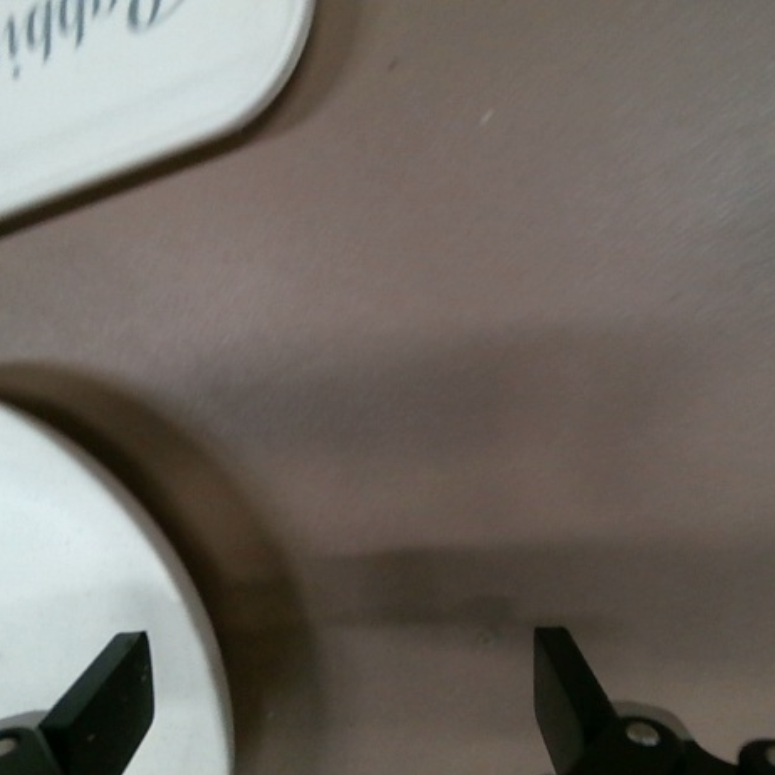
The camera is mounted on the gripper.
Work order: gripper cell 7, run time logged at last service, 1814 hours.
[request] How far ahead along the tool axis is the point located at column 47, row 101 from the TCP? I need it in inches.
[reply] 1.1
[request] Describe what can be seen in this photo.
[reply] A brownish surface fills most of the view, with soft shadows across it. Part of a white object with dark cursive lettering is at the top left, and part of a round white object is at the lower left. Two black gripper fingers reach in from the bottom edge.
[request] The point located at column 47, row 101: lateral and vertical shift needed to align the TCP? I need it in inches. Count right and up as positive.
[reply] (-3.2, 5.5)
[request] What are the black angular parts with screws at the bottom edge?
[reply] The gripper's fingers
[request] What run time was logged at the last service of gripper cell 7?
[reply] 1814 hours
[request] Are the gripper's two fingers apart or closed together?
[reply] Apart
